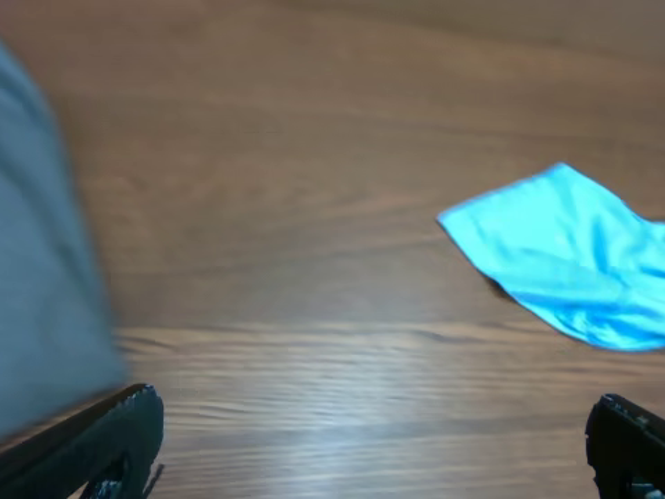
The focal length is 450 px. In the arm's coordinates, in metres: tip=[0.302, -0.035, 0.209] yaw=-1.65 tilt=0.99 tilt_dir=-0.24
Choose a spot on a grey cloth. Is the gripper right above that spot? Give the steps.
Grey cloth: pixel (27, 358)
Spot straight below the gripper: (293, 470)
Offset right in the image ≈ -0.144 m
Offset up in the image ≈ 0.047 m
Image right, in the arm's axes = (cos(yaw), sin(yaw)) = (cos(-1.65), sin(-1.65)) = (-0.079, -0.997)
Image up, in the arm's axes = (-sin(yaw), cos(yaw)) = (0.997, -0.079)
Move = offset right × image right + offset up × image up = -0.144 × (-0.079, -0.997) + 0.047 × (0.997, -0.079) = (0.058, 0.140) m
Target = tip + move = (0.302, -0.035) + (0.058, 0.140) = (0.360, 0.105) m
Distance to move = √(0.058² + 0.140²) = 0.152 m
Lined up (within 0.02 m)? 0.152 ≥ 0.02, so no
